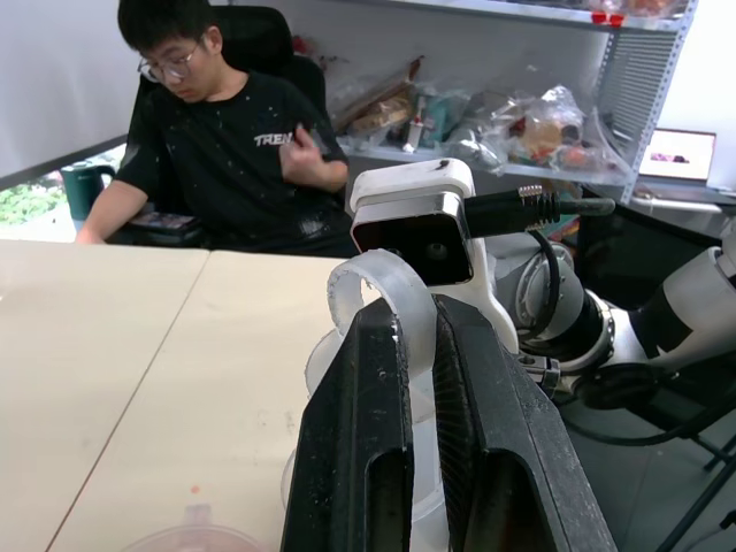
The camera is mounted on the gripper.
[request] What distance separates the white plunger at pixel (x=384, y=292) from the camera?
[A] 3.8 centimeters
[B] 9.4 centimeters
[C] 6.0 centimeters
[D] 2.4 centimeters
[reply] [B]
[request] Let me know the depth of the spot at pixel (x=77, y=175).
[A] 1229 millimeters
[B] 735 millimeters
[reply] [A]
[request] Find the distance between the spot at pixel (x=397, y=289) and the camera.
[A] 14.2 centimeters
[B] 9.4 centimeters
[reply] [B]
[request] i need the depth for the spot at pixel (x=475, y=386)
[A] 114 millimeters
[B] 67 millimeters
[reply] [B]
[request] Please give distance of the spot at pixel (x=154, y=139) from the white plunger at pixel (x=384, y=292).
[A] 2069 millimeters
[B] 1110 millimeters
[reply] [B]
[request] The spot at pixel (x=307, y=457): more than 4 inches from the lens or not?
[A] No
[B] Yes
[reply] [A]
